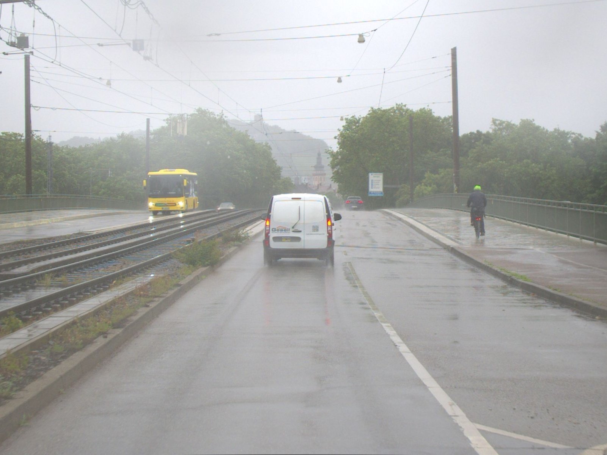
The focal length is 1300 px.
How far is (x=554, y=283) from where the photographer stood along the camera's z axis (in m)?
23.6

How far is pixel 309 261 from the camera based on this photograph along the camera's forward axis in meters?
31.3

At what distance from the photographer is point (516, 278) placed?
88.3ft

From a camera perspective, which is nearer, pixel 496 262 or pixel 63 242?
pixel 496 262

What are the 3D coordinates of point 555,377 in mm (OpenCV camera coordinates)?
(2294, 1359, 11844)

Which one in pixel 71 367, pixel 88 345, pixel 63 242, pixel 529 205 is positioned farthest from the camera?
pixel 529 205

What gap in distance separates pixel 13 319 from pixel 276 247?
54.9ft

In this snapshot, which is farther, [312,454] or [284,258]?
[284,258]

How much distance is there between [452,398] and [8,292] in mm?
12649

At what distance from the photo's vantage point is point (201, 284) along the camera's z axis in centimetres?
2380

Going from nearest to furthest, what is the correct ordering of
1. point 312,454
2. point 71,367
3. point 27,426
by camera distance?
point 312,454 < point 27,426 < point 71,367

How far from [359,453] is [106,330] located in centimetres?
640

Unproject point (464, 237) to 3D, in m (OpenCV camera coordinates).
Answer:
(5.35, 0.34, 43.16)

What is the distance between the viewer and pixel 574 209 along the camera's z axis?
153ft

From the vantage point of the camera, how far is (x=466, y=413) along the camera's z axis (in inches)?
378

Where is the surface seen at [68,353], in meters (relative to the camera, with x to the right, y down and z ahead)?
(-2.19, 1.17, 12.11)

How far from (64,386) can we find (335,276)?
20719mm

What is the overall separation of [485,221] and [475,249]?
27.0 feet

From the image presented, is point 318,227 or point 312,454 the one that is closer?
point 312,454

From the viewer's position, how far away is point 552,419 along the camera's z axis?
953 cm

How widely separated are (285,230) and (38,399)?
21.7 meters

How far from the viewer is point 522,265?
28992 millimetres

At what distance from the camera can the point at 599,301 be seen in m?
19.3
